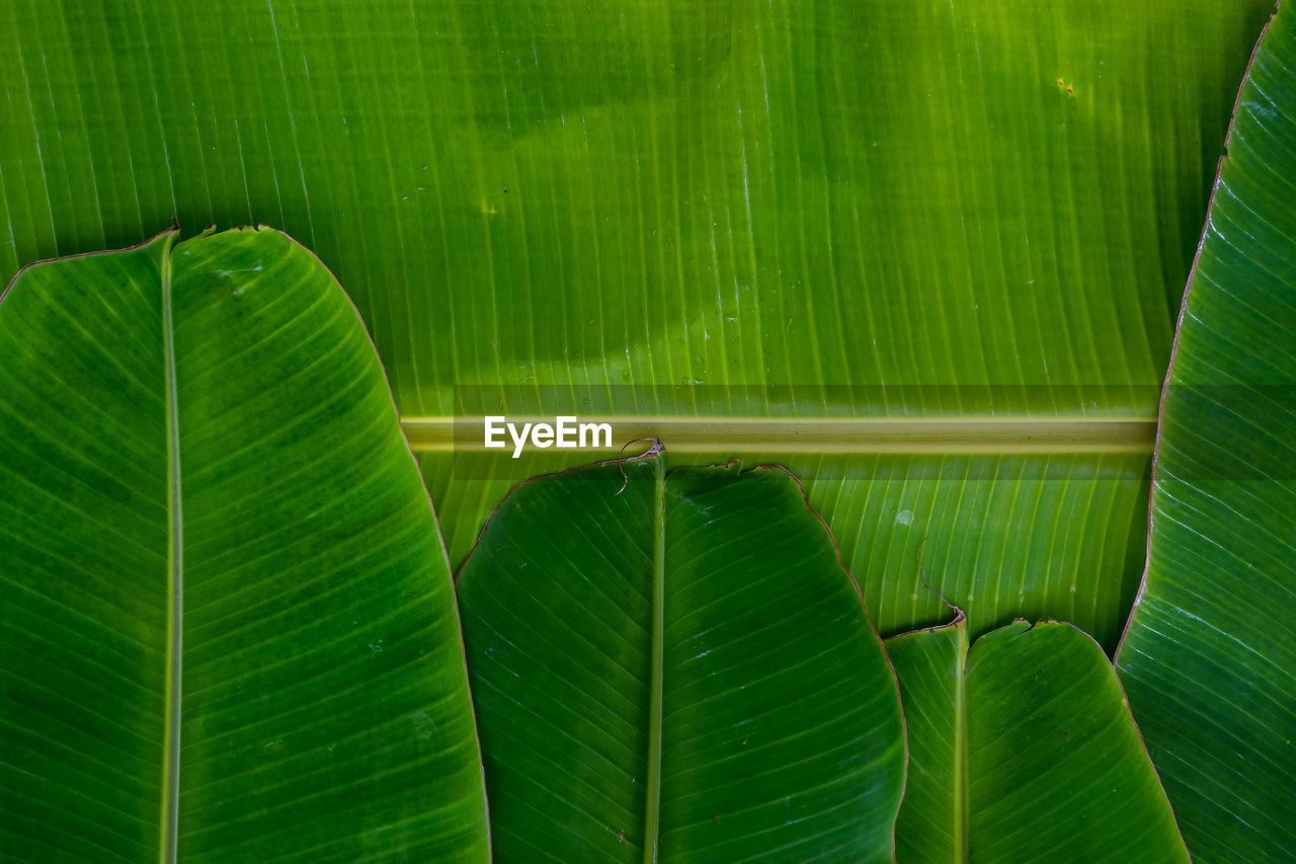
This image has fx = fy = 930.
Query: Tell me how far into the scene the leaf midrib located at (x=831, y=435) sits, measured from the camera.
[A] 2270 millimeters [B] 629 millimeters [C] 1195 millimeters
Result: B
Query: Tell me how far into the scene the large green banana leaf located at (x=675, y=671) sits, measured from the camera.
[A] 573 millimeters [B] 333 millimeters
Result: A
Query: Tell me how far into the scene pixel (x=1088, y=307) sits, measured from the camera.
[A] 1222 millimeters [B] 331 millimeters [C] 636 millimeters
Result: C
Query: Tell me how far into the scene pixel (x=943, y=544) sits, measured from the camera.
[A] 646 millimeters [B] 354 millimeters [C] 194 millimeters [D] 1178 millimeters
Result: A
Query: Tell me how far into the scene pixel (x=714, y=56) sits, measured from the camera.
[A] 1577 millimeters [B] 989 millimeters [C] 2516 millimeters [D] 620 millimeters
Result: D
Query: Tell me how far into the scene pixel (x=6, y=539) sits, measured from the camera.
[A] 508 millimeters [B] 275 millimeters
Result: A
